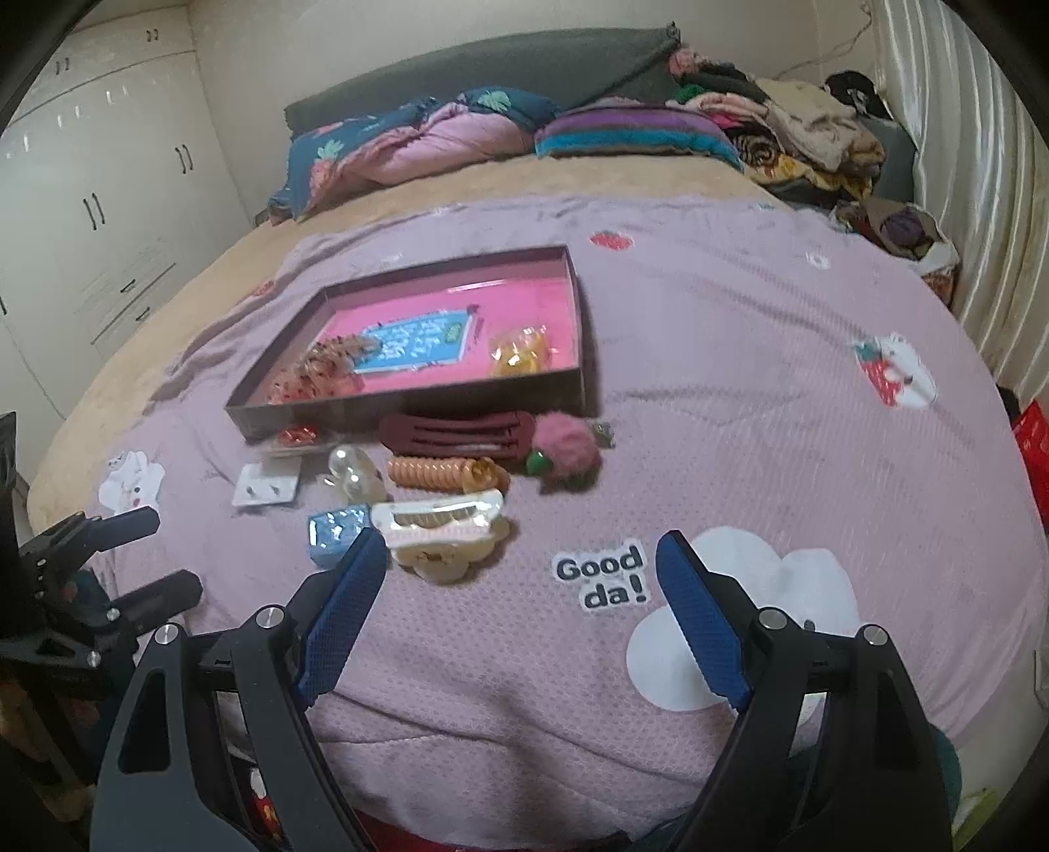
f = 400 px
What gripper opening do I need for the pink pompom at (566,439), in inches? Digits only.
1.3
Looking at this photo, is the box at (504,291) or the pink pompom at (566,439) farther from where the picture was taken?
box
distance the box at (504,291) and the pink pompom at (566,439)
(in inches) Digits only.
9.8
